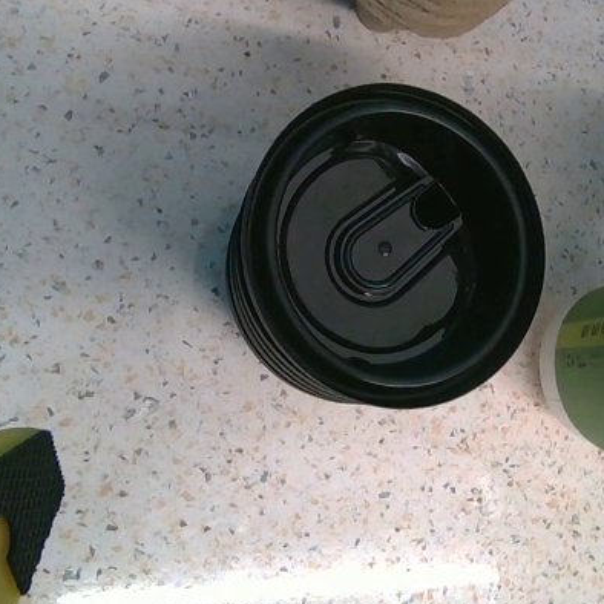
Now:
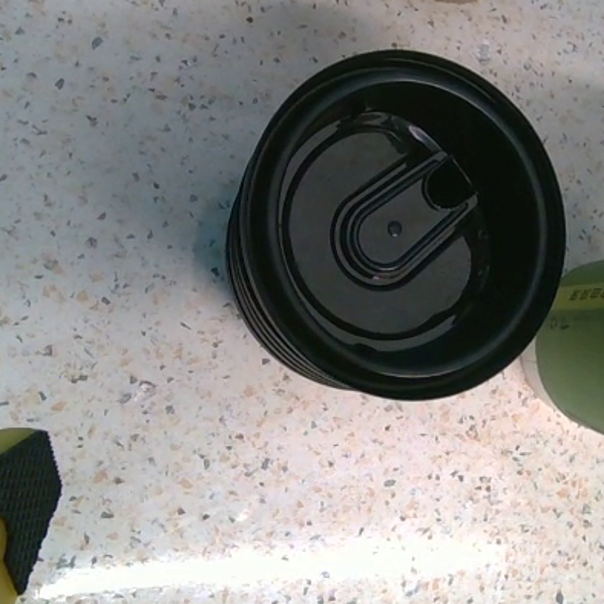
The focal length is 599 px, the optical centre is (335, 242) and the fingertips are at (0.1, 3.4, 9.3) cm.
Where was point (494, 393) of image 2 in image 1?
[484, 406]
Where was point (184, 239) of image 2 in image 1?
[186, 261]
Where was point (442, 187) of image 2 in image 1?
[429, 209]
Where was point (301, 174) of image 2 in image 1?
[297, 198]
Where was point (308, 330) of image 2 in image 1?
[306, 344]
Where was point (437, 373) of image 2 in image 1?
[428, 382]
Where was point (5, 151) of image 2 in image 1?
[17, 178]
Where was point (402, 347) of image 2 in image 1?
[394, 359]
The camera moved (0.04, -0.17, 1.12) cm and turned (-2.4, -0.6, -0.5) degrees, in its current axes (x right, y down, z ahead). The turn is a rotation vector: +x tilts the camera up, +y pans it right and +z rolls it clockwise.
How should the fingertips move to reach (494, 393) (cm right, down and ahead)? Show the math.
Same point in image 1: (484, 406)
Lens distortion: small, but the point shifts too little to triangulate reliably
Depth: about 23.5 cm
Right of the camera = (x - centre x) * depth / focal length = (494 - 335) * 23.5 / 599 = 6.2 cm
Down from the camera = (y - centre y) * depth / focal length = (393 - 242) * 23.5 / 599 = 5.9 cm
Offset = (right, down, depth) - fingertips = (6.2, 5.9, 23.5) - (0.1, 3.4, 9.3) = (6.1, 2.5, 14.2) cm
Would the fingertips close on that exact spot? no
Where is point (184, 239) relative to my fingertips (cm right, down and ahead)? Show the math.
Same point in image 1: (186, 261)
Lens distortion: small
Corrected for the turn = (186, 261) rotated by (2.4, 0.6, 0.5) degrees = (193, 235)
Parallax in x = 193 - 184 = 9 px, too small to triangulate
Depth: about 20.4 cm
Right of the camera = (x - centre x) * depth / focal length = (184 - 335) * 20.4 / 599 = -5.1 cm
Down from the camera = (y - centre y) * depth / focal length = (239 - 242) * 20.4 / 599 = -0.1 cm
Offset = (right, down, depth) - fingertips = (-5.1, -0.1, 20.4) - (0.1, 3.4, 9.3) = (-5.2, -3.5, 11.1) cm
Would the fingertips close on that exact spot? no
